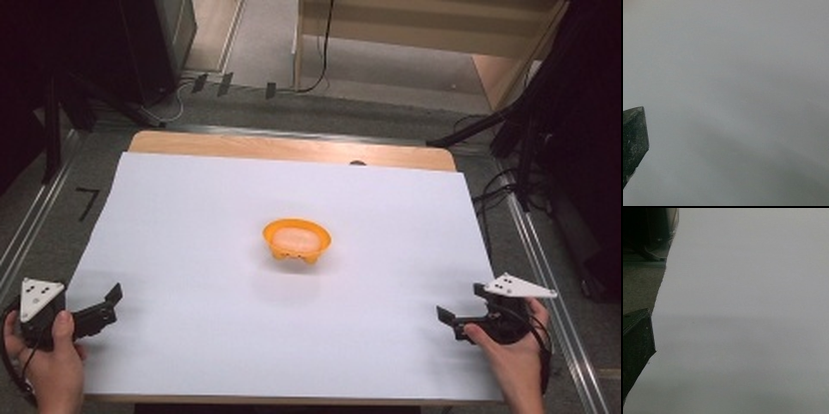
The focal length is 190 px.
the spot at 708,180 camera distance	4.6 in
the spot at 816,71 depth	6.0 in
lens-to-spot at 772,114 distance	5.4 in
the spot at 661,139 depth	5.3 in
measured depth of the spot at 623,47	7.5 in
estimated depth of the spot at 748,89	5.9 in
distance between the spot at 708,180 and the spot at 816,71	4.6 in
